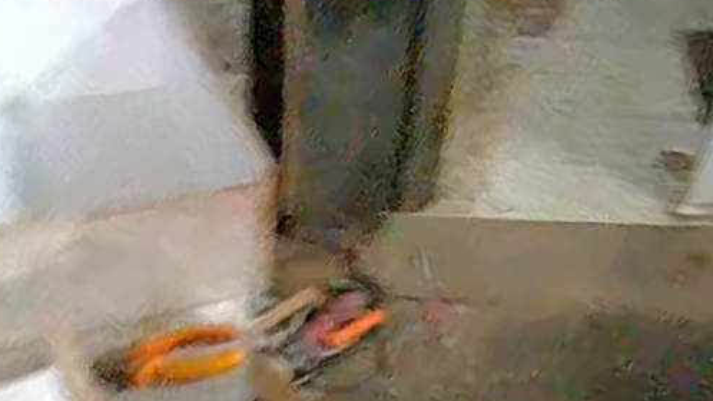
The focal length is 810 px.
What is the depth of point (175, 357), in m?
0.757
